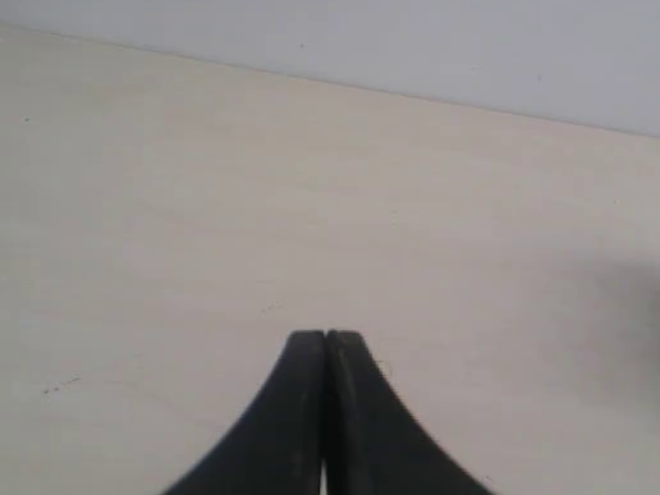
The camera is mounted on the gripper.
depth from camera for the spot at (351, 274)
[A] 7.5 centimetres
[B] 41.8 centimetres
[C] 13.3 centimetres
[D] 23.6 centimetres
Answer: [B]
Work out whether the spot at (104, 440) or the spot at (177, 257) is the more distant one.
[A] the spot at (177, 257)
[B] the spot at (104, 440)
Answer: [A]
Am I right that the spot at (138, 293) is closer to the camera than the spot at (168, 430), or not?
[A] Yes
[B] No
Answer: [B]
How far is the spot at (155, 384) located from the spot at (104, 440)?
[A] 3.7 centimetres
[B] 2.4 centimetres
[C] 1.5 centimetres
Answer: [A]
Compute the depth of the spot at (155, 384) in camera coordinates.
[A] 135.6 centimetres
[B] 32.8 centimetres
[C] 66.7 centimetres
[D] 16.1 centimetres
Answer: [B]
Kindly provide the distance between the spot at (177, 257) and the spot at (140, 221).
[A] 4.5 centimetres
[B] 8.9 centimetres
[C] 2.2 centimetres
[D] 1.1 centimetres
Answer: [A]
Estimate the distance from the camera to the spot at (140, 221).
[A] 197.6 centimetres
[B] 91.6 centimetres
[C] 42.5 centimetres
Answer: [C]
